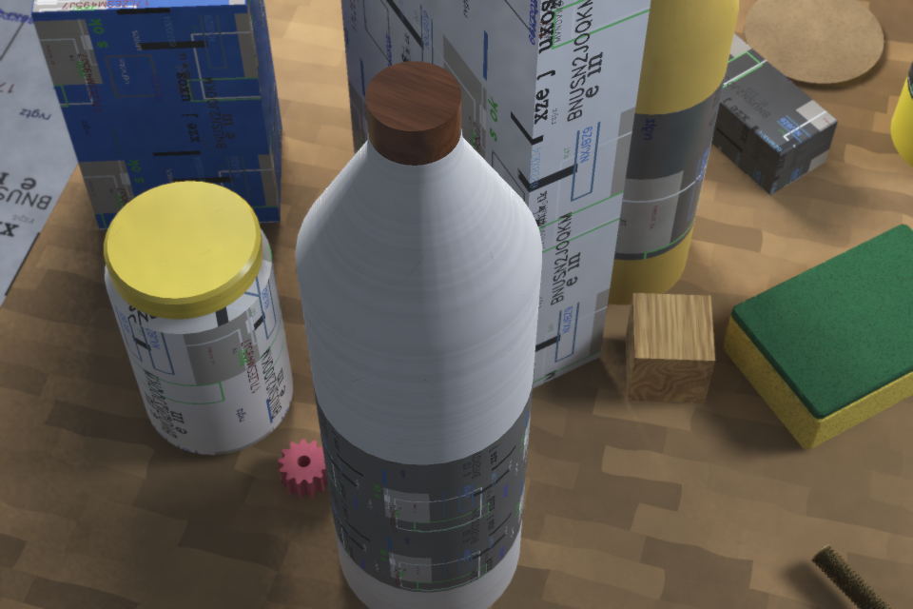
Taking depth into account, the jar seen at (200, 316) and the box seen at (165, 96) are 0.150 meters apart.
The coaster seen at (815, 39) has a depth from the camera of 0.906 meters.
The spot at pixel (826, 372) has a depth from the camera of 0.726 meters.
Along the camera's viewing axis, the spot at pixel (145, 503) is 0.725 meters out.
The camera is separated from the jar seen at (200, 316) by 0.644 meters.
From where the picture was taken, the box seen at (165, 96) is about 0.740 meters away.
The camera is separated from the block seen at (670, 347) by 0.731 meters.
